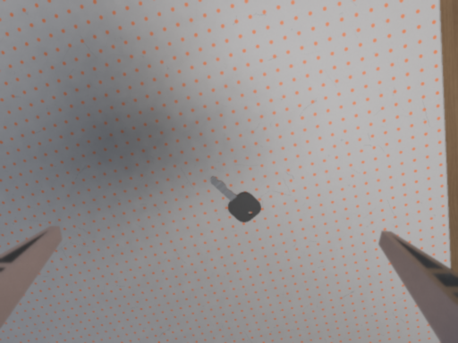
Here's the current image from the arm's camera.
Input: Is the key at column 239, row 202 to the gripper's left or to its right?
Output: Should be right.
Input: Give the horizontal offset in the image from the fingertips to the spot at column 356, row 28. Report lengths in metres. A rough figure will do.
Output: 0.09 m right to line up with the spot at column 356, row 28.
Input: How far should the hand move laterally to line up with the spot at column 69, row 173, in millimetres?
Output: Should be 136 mm left.
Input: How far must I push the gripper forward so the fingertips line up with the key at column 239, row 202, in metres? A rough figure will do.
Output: 0.16 m in the pointing direction.
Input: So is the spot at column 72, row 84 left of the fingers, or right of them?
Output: Left, judging by the image.
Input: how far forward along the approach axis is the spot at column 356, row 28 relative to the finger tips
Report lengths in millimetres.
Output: 165 mm in the pointing direction.
